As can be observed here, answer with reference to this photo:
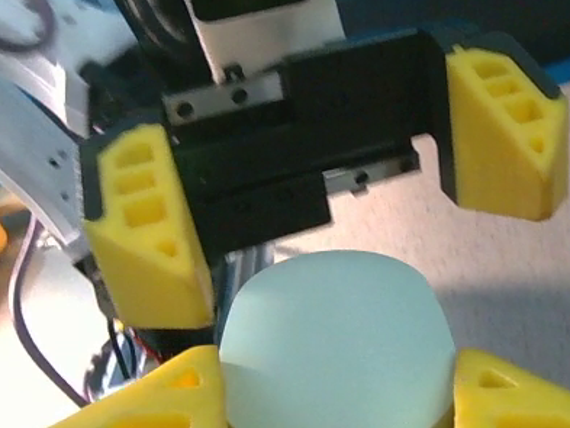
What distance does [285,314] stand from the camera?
98 millimetres

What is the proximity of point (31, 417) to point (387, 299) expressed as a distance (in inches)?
21.93

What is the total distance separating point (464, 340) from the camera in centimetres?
43.9

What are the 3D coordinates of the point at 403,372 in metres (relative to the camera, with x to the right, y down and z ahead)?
(0.018, 0.023, 0.085)

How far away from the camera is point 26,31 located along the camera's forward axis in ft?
1.035

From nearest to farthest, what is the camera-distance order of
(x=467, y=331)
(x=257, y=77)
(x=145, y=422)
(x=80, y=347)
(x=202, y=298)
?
(x=145, y=422), (x=202, y=298), (x=257, y=77), (x=467, y=331), (x=80, y=347)

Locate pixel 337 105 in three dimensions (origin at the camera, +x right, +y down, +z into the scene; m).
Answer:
(0.019, -0.039, 0.200)

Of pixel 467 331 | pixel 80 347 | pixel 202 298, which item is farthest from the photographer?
pixel 80 347

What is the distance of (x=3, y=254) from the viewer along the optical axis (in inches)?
33.09

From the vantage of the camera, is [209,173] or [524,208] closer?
[524,208]

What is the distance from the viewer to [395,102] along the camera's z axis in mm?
203

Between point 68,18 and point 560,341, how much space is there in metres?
0.390

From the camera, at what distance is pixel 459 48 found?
17.9 cm

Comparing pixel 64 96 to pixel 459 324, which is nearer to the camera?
pixel 64 96

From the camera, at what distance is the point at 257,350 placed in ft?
0.303

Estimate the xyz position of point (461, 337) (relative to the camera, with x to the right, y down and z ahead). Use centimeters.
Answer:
(13.9, 9.7, 44.2)

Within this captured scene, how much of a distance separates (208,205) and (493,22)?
1.988ft

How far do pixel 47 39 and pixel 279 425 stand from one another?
297 mm

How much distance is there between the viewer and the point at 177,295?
141 millimetres

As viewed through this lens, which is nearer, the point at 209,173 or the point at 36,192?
the point at 209,173

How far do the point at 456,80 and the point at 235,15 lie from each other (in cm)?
7.3

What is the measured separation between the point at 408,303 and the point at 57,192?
0.371m

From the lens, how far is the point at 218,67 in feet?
0.670
